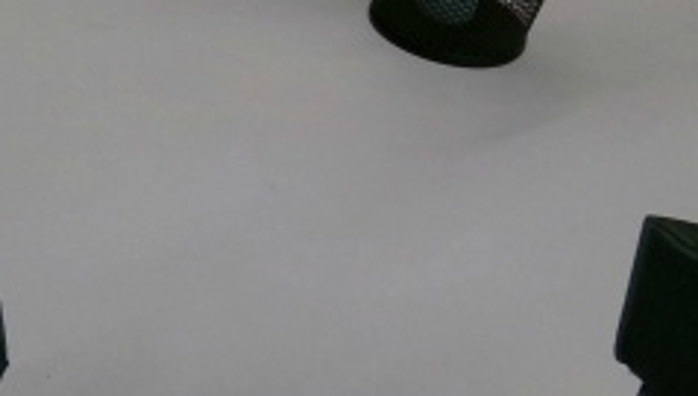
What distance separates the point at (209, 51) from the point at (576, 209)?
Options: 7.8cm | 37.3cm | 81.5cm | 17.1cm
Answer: 17.1cm
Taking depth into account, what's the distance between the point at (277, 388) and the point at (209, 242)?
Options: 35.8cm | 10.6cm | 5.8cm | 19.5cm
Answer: 5.8cm
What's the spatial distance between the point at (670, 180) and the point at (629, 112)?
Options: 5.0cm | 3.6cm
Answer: 5.0cm
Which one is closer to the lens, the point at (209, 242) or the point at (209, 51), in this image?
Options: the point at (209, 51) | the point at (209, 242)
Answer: the point at (209, 242)
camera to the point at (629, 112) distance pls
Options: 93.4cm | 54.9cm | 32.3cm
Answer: 32.3cm
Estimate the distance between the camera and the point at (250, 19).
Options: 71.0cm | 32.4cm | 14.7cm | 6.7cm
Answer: 32.4cm
